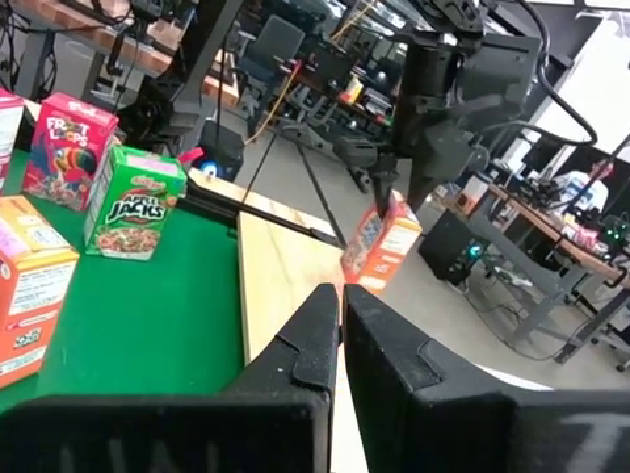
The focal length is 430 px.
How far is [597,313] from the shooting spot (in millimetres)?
3075

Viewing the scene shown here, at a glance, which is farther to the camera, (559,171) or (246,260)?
(559,171)

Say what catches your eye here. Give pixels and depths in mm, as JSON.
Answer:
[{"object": "box", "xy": [378, 247], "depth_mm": 527}]

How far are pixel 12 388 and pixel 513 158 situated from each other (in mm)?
4333

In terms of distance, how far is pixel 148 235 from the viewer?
488 mm

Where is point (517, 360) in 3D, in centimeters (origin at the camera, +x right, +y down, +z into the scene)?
(132.5, 81.1, 282.5)

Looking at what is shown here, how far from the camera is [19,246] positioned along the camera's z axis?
0.256 meters

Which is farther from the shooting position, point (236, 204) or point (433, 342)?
point (236, 204)

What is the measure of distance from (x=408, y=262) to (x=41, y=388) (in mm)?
3266

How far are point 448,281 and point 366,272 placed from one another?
311.0 cm

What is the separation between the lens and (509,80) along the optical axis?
41.6 cm

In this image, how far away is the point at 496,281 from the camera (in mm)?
3648

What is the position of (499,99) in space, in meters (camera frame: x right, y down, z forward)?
(0.182, -0.136, 0.425)

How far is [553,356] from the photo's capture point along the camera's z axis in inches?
124.62

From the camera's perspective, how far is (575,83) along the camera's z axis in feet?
13.976

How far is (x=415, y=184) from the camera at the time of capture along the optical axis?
0.514 metres

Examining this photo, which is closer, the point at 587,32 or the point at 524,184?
the point at 524,184

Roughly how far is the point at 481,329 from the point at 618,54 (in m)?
3.099
